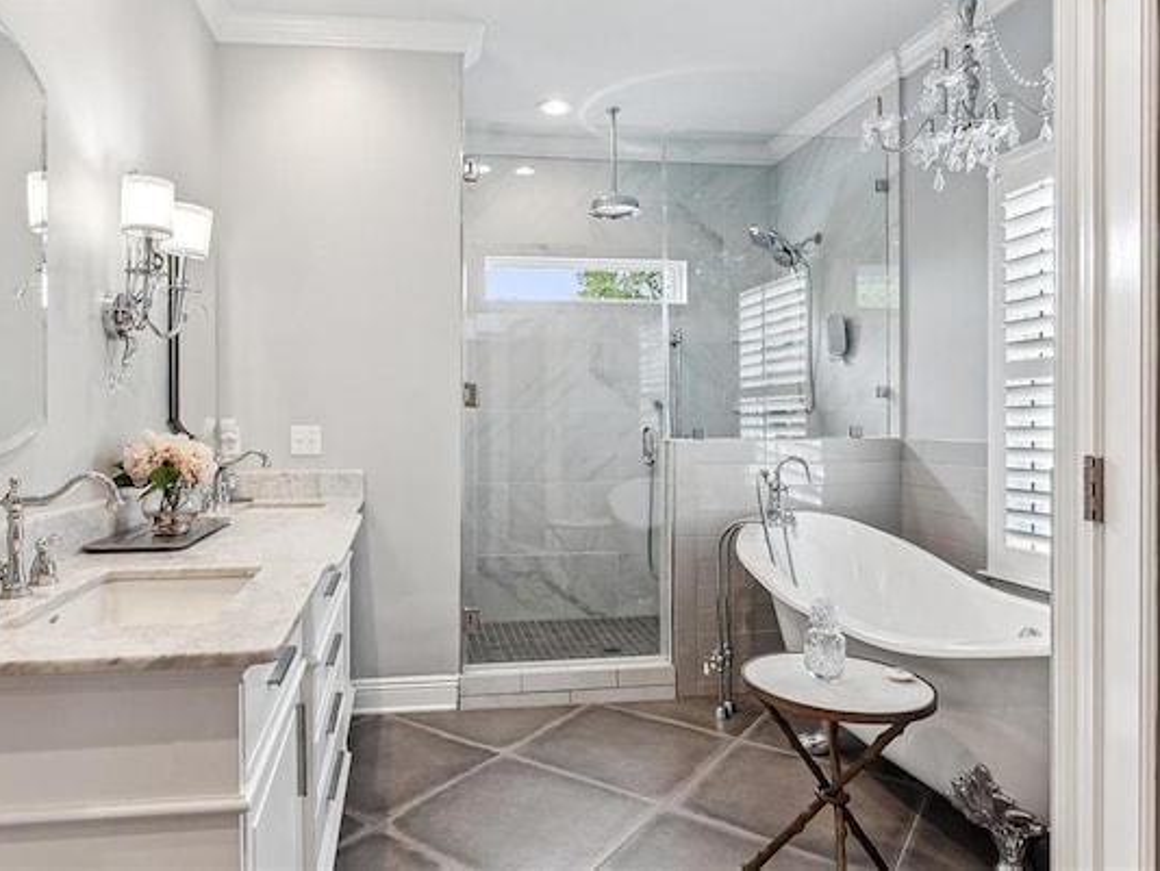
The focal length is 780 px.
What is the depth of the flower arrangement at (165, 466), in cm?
206.2
